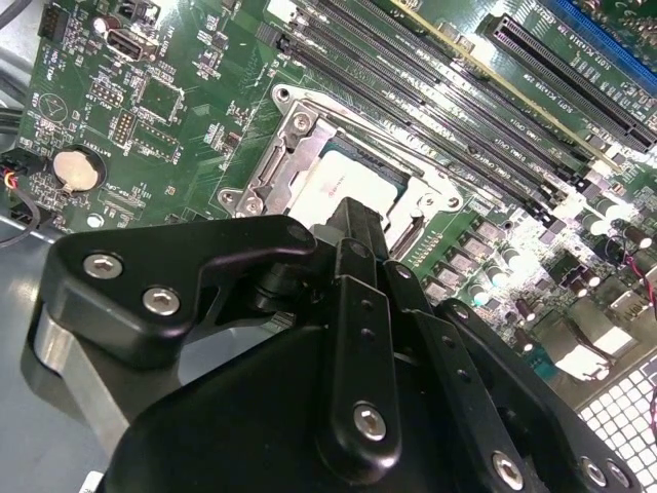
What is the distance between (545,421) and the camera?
0.089 meters

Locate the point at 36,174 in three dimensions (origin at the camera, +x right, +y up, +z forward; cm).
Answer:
(-14.2, 3.4, 19.6)

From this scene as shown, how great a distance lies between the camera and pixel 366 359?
75mm

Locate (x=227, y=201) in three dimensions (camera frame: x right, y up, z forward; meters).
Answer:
(-0.049, 0.021, 0.202)

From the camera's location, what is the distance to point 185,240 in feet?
0.283

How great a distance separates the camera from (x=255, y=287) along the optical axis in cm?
10.6

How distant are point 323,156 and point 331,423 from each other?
0.139 metres

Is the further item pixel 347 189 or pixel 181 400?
pixel 347 189

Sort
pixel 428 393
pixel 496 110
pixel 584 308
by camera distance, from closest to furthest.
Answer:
pixel 428 393 < pixel 496 110 < pixel 584 308

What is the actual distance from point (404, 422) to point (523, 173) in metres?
0.154

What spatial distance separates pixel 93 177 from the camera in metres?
0.190

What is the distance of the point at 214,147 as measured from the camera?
0.189 m

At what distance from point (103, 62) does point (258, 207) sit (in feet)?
0.296

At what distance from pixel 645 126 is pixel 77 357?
0.721 feet

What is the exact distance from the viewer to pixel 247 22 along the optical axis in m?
0.164

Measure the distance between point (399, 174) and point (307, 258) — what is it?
0.322 ft

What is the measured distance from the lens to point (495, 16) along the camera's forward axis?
161 millimetres

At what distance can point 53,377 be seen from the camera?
0.075 metres

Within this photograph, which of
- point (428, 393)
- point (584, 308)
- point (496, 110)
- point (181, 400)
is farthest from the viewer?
point (584, 308)

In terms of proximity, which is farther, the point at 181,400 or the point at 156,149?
the point at 156,149

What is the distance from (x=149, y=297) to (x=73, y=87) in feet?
0.511

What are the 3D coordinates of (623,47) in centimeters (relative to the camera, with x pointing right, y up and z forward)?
(11.9, 7.9, 16.1)

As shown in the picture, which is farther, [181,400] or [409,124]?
[409,124]
